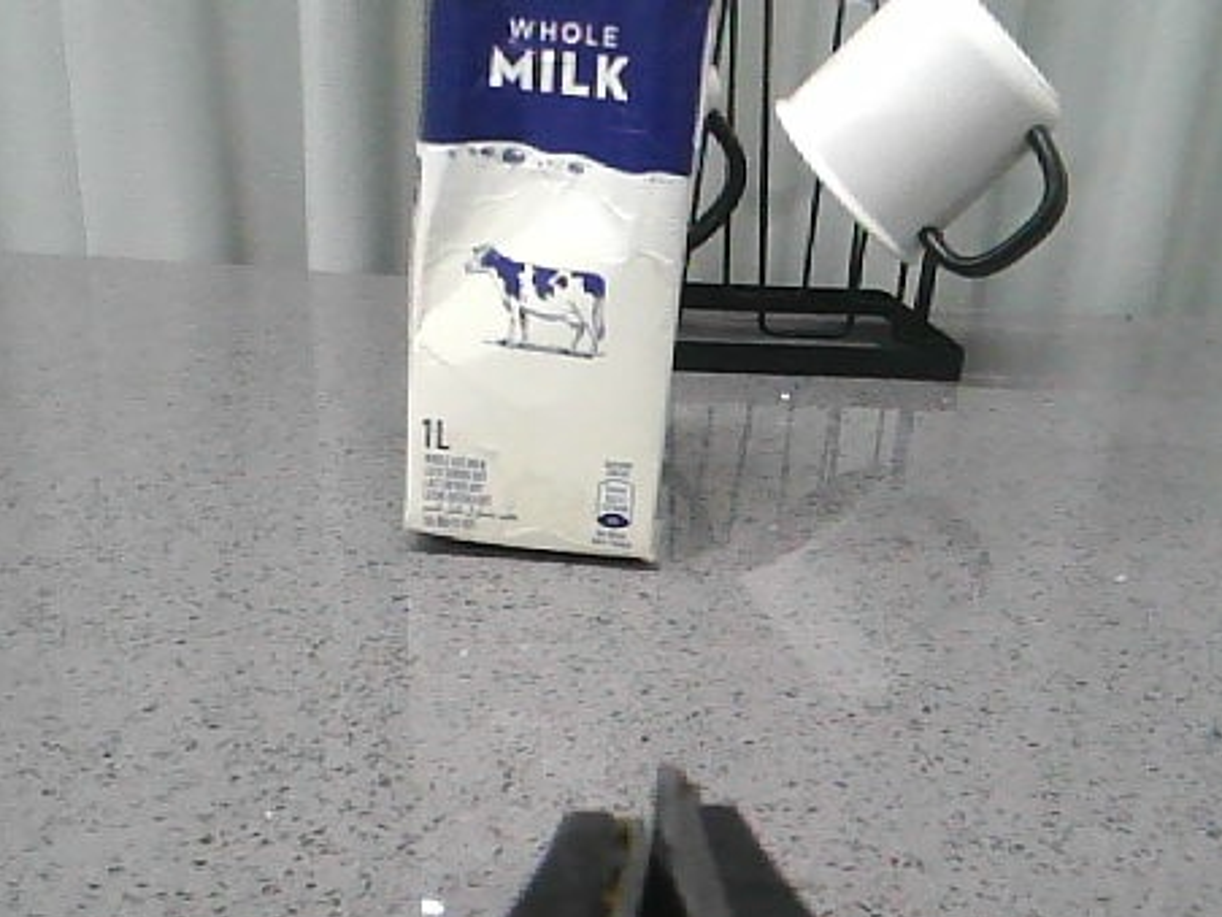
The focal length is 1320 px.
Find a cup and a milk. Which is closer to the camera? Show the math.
Cup: pixel (928, 101), depth ~ 53.0 cm
Milk: pixel (555, 150), depth ~ 34.2 cm
Comparison: 34.2 < 53.0
Closer to the camera: milk
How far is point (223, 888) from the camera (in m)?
0.24
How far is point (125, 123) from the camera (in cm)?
70.7
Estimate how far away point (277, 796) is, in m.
0.27
